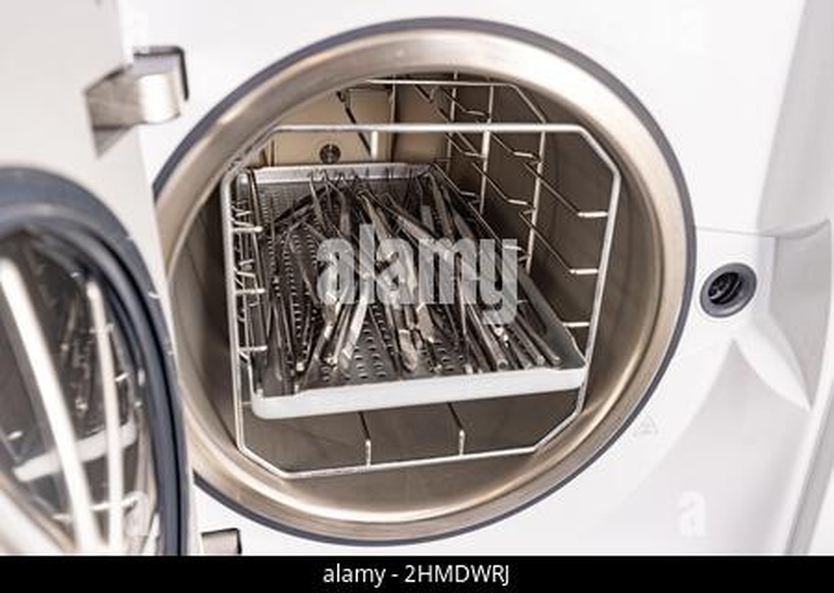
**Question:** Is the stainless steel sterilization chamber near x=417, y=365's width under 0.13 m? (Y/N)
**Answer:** N

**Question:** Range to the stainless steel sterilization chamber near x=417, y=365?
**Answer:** The stainless steel sterilization chamber near x=417, y=365 sits about 72.8 cm away.

